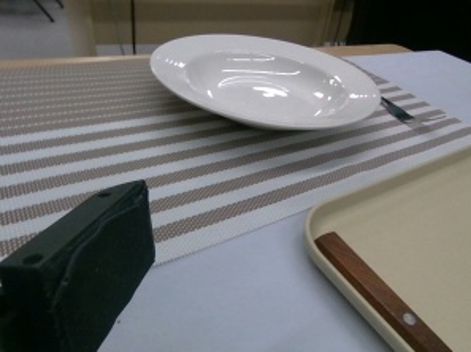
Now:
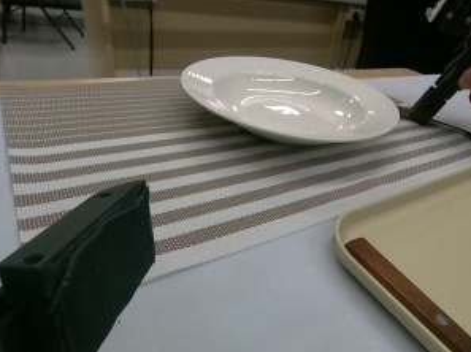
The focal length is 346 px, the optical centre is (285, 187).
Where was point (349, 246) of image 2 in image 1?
[319, 242]
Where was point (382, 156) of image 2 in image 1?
[362, 141]
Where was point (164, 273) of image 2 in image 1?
hidden
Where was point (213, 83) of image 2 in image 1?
[185, 65]
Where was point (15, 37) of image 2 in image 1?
out of view
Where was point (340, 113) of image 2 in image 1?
[319, 95]
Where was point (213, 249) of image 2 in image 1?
[178, 247]
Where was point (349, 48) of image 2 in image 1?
[340, 21]
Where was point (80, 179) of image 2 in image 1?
[39, 173]
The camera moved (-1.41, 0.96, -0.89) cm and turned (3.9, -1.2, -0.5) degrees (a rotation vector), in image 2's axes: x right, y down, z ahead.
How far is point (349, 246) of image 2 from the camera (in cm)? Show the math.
In image 1: (319, 242)
Lens distortion: small
Without the rotation = (319, 242) rotated by (-3.9, 1.2, 0.5) degrees = (326, 267)
Disparity in x = 326 − 349 = -23 px
Pixels from centre = 326 − 285 = 41 px
Depth = (focal length × move right − pixels from centre × move ahead) ÷ disparity = (346 × (-1.41) − 41 × (-0.89)) ÷ (-23) = (-487.86 − (-36.49)) ÷ (-23) = -451.37 ÷ (-23) = 19.6 cm
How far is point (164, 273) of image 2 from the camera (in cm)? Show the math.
In image 1: hidden, so can't triangulate
Depth by eye ≈ 17.5 cm
